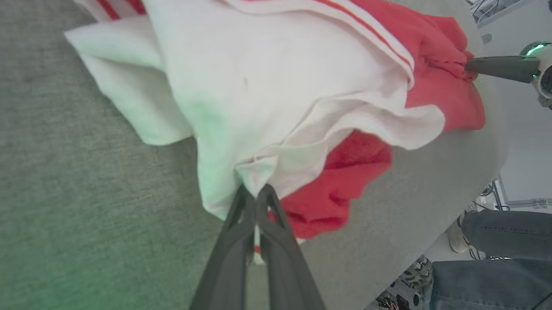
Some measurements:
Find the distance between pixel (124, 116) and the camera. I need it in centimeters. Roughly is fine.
~10 centimetres

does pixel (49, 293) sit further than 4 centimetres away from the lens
yes

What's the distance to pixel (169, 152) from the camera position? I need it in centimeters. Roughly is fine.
~11 centimetres

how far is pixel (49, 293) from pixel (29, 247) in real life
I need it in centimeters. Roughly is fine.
~2 centimetres

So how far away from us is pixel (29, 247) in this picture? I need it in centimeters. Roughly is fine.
~8 centimetres

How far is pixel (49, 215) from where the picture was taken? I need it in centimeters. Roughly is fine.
~8 centimetres

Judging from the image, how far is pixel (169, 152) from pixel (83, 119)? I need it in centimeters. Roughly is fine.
~4 centimetres

